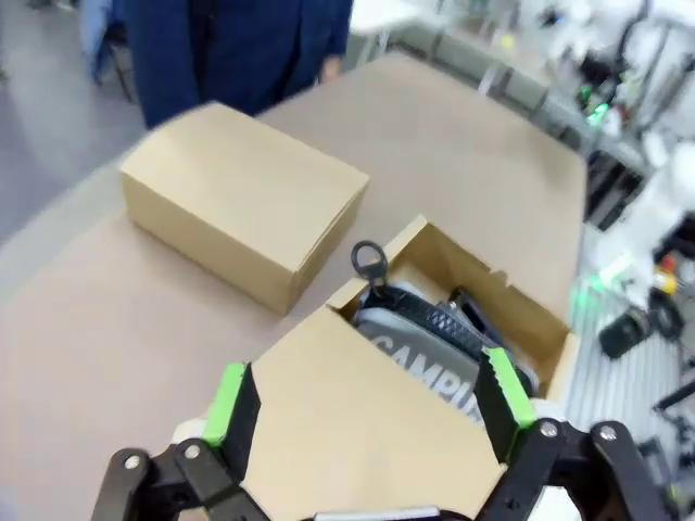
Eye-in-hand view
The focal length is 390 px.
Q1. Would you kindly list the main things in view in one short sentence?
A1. There are two cardboard boxes, one closed and one open with a grey zippered pouch in it, on a table, along with black gripper fingers with green tips, a person in dark blue clothing and some blurry equipment.

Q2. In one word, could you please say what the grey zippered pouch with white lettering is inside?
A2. Box

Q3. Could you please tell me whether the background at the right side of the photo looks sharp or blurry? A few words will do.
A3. It looks blurry.

Q4. Find which of point <255, 76> and point <156, 350> lies farther from the camera.
A4. Point <255, 76>, by depth.

Q5. What depth would a depth sensor at the camera report for point <297, 449>?
A5. I'd estimate 0.254 m.

Q6. Give me the range from the camera to the pencil case near <429, 352>.
A6. 0.362 m or so.

Q7. Distance from camera to point <614, 234>: does it exceed 0.35 m? (Y/N)
A7. Y

